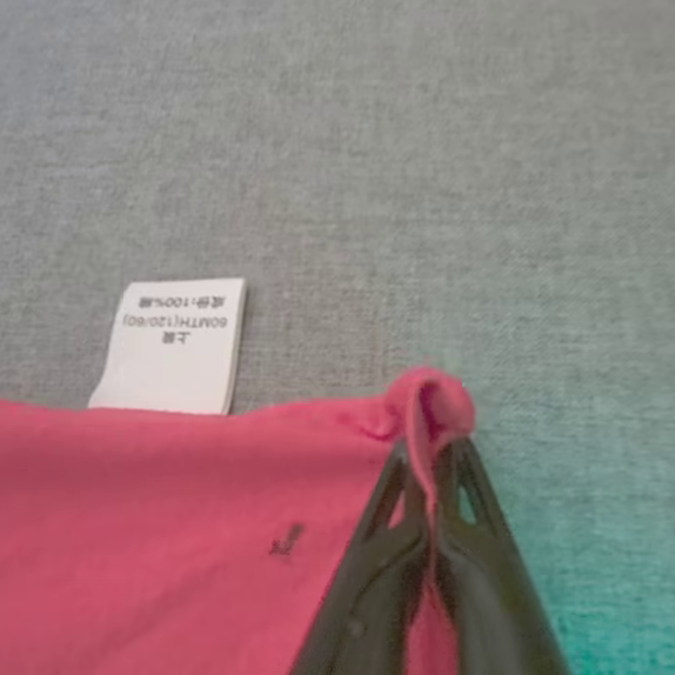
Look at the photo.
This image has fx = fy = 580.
Would the white care label @ (175, 331) go between two walls 0.49 inches apart?
A) Yes
B) No
Answer: B
